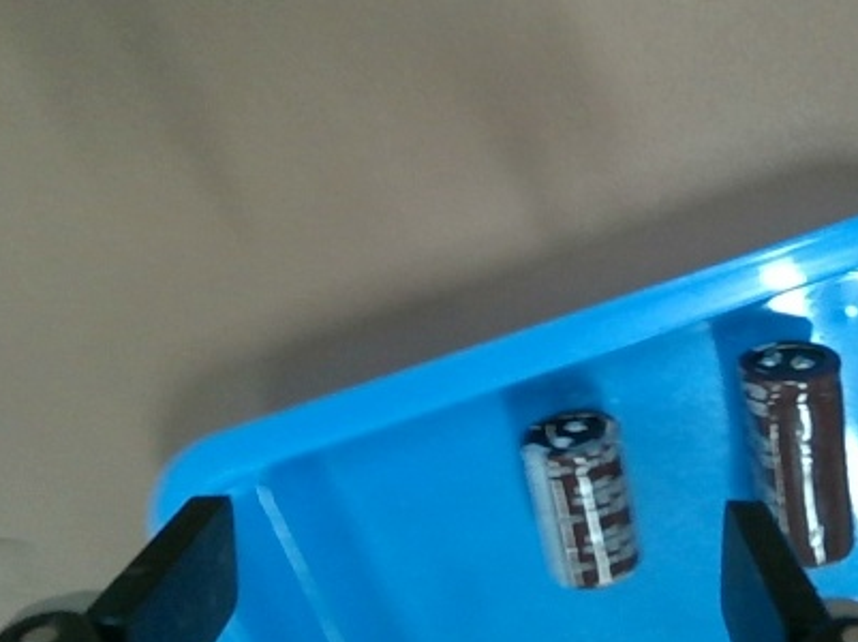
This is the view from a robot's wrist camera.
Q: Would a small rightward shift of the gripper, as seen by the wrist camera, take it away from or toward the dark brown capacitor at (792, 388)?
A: Toward
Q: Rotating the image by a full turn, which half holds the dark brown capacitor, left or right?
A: Right
